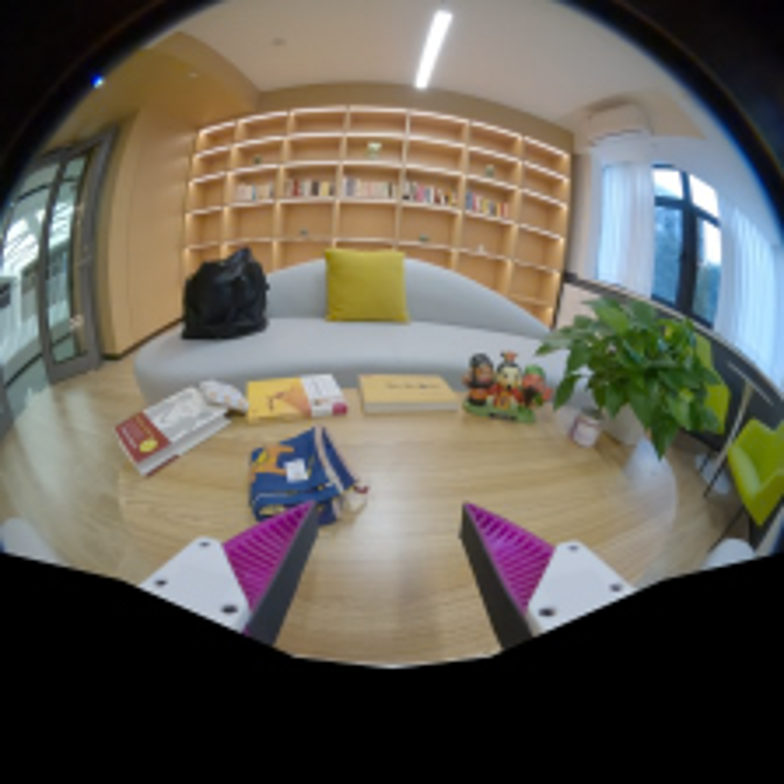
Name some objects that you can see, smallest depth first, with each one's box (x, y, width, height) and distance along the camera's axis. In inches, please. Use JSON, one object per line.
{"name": "blue fabric pouch", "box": [248, 427, 116, 98], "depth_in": 15.3}
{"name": "red and white book", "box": [116, 388, 115, 88], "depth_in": 16.8}
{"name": "small white jar", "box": [570, 406, 32, 42], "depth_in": 22.0}
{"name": "colorful cartoon figurine", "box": [522, 364, 31, 56], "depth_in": 24.7}
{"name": "colorful cartoon figurine", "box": [462, 354, 32, 52], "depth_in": 25.0}
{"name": "tan book", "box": [360, 374, 98, 39], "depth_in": 25.5}
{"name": "colorful cartoon figurine", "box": [490, 350, 32, 63], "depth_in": 25.7}
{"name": "black backpack", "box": [182, 248, 88, 92], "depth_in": 38.8}
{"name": "yellow pillow", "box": [326, 248, 84, 74], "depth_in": 54.9}
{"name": "light gray sofa", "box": [133, 259, 434, 143], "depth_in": 62.5}
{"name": "wooden bookshelf", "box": [182, 105, 388, 221], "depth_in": 100.1}

